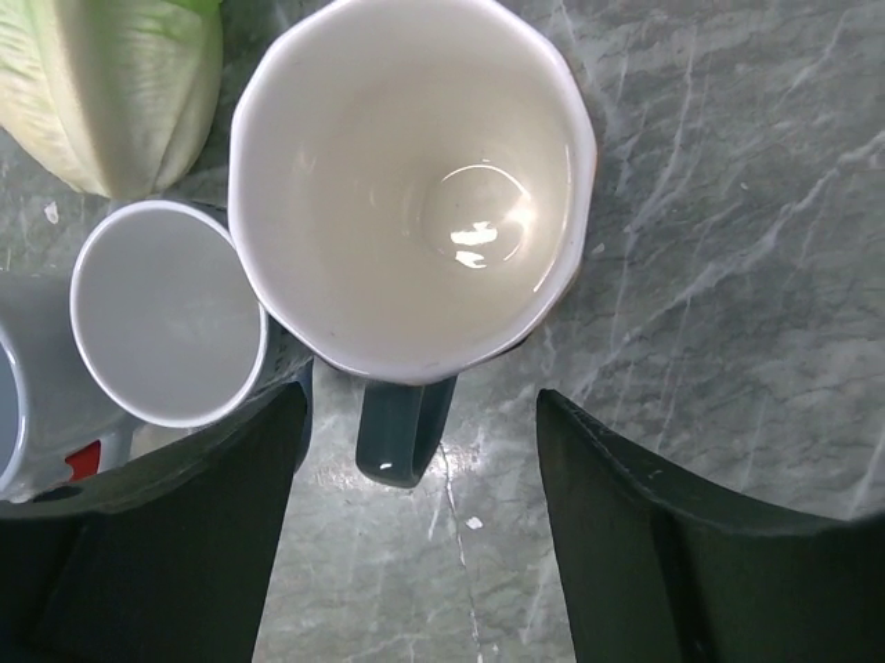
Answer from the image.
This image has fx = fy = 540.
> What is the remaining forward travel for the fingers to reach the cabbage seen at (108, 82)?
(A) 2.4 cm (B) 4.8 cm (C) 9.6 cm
C
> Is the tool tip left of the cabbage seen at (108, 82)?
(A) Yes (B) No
B
